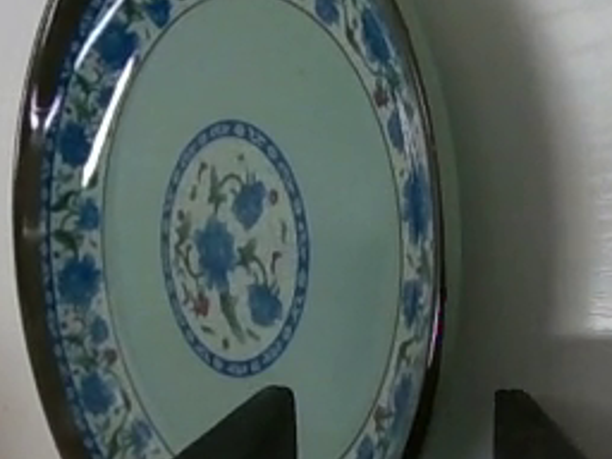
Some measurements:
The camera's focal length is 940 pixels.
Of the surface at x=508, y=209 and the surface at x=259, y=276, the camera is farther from the surface at x=259, y=276.
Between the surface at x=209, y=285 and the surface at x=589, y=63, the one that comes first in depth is the surface at x=589, y=63.
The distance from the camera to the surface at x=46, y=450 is 28.5 centimetres.
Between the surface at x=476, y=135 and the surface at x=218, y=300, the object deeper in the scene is the surface at x=218, y=300.
